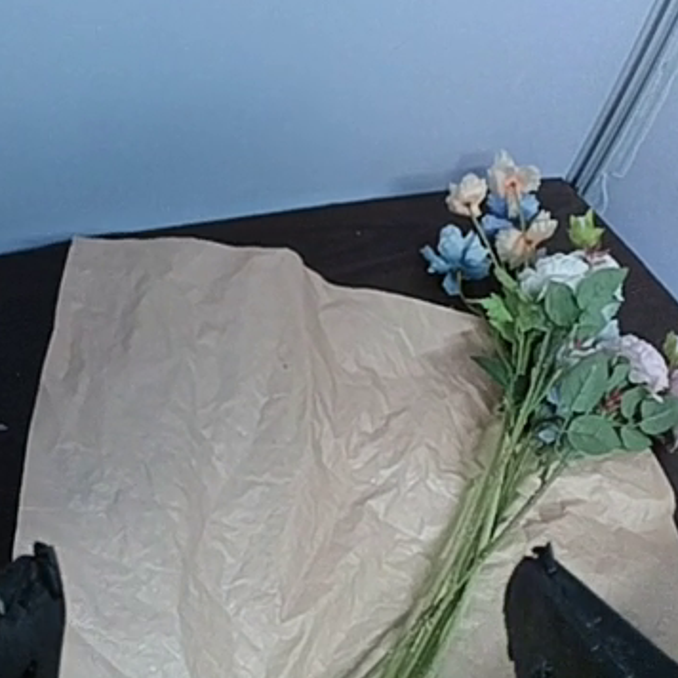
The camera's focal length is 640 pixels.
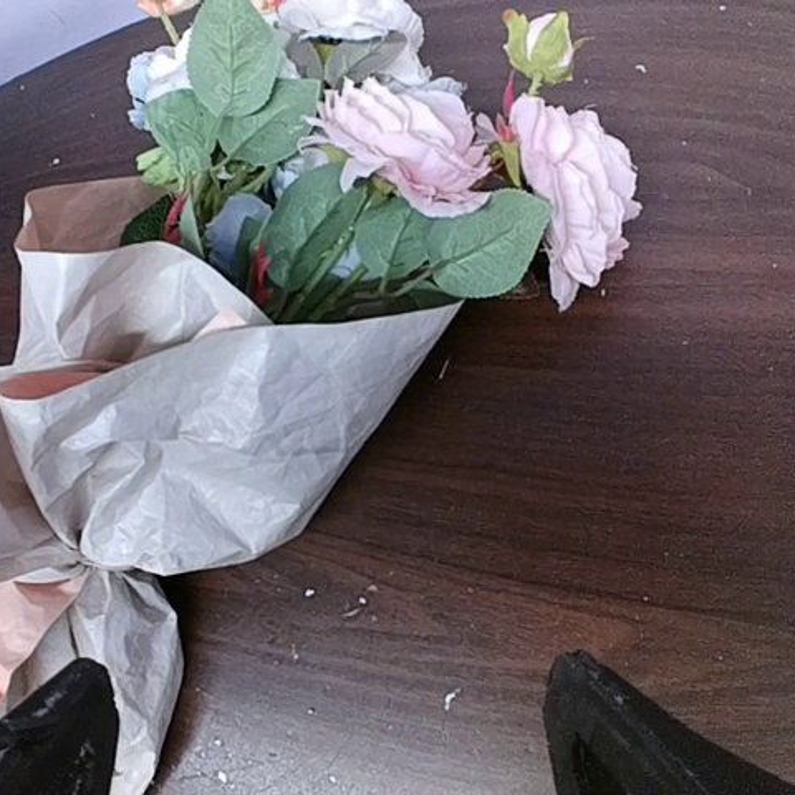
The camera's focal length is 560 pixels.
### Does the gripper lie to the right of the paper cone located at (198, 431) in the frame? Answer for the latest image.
yes

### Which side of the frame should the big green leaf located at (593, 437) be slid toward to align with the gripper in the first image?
left

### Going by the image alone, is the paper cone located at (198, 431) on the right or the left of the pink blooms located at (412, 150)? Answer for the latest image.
left

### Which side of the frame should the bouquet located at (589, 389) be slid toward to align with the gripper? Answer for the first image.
left

